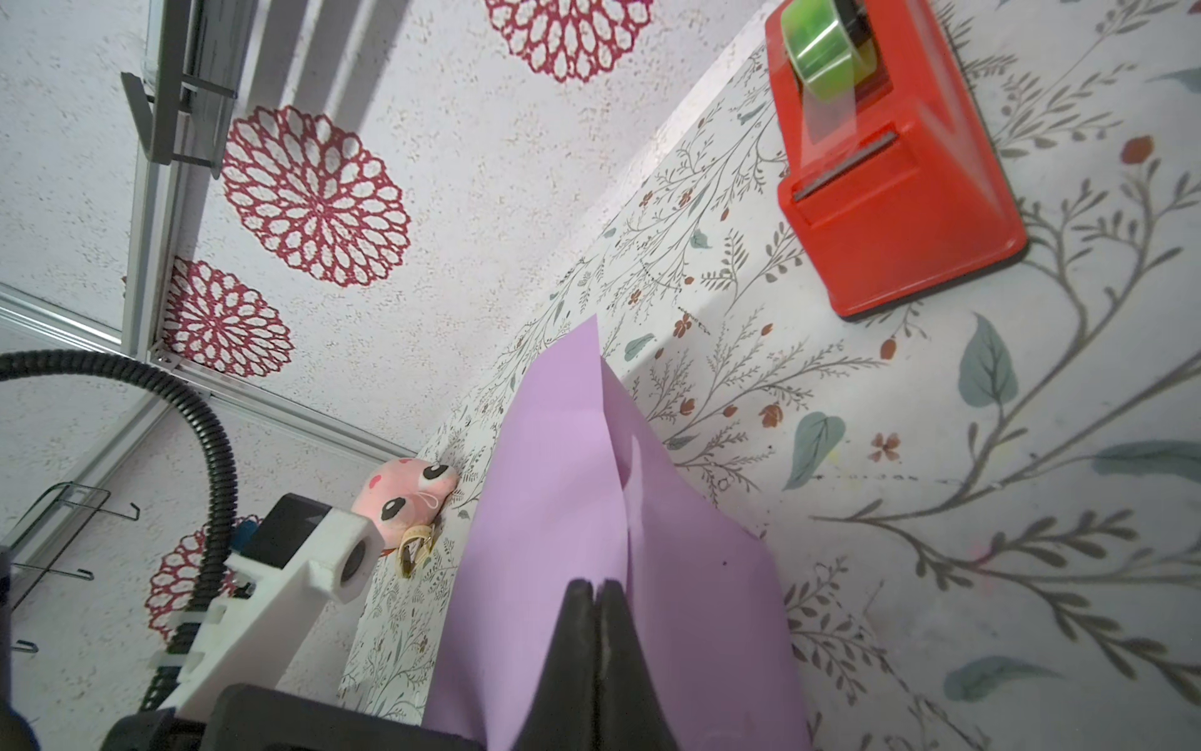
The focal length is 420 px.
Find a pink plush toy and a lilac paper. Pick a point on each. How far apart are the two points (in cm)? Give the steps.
Pink plush toy: at (402, 496), depth ≈ 47.3 cm
Lilac paper: at (560, 527), depth ≈ 14.0 cm
Difference across the image ≈ 22.6 cm
Depth difference = 47.3 - 14.0 = 33.3 cm
Total distance = √(difference across the image² + depth difference²) = √(22.6² + 33.3²) = 40.2 cm
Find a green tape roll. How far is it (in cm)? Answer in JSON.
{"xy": [832, 64], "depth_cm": 16.8}
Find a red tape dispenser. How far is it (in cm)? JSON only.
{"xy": [898, 207], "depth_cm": 13.7}
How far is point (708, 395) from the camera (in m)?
0.232
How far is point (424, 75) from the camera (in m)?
0.431
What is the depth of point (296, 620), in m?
0.182
